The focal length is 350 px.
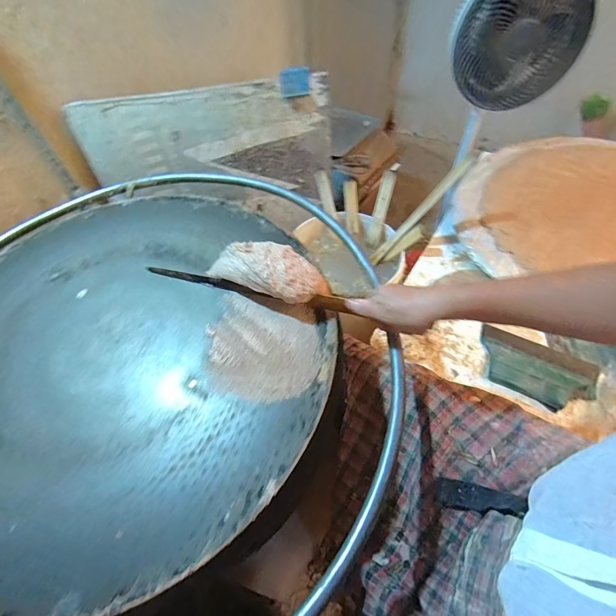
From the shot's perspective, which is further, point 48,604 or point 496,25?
point 496,25

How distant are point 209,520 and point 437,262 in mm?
700

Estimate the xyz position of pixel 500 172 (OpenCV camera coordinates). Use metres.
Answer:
(0.516, -0.365, 0.939)

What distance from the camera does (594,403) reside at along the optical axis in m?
0.60

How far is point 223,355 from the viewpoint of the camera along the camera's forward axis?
480mm

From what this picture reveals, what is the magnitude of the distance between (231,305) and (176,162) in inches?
21.99

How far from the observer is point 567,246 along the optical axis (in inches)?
29.79

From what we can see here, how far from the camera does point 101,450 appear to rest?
41.7cm

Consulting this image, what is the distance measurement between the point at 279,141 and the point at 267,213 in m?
0.21

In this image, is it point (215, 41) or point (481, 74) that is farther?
point (215, 41)

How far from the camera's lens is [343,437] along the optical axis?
0.58m

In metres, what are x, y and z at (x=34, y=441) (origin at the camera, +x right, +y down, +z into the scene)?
(-0.335, 0.163, 0.429)

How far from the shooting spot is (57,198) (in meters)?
0.84

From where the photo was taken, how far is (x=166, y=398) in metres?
0.45

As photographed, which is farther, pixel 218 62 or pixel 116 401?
pixel 218 62

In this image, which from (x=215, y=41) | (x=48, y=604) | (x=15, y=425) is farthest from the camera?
(x=215, y=41)

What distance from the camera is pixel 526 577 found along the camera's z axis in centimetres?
23.4

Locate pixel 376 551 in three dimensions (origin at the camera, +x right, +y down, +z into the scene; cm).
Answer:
(9.7, 34.4, 49.4)

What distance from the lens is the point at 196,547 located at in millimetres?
356

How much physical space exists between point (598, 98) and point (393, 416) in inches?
81.75

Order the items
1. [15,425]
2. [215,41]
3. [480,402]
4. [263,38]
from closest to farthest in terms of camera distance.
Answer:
[15,425] → [480,402] → [215,41] → [263,38]

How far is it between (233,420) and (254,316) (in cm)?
15.3

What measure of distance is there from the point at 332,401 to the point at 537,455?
528 millimetres
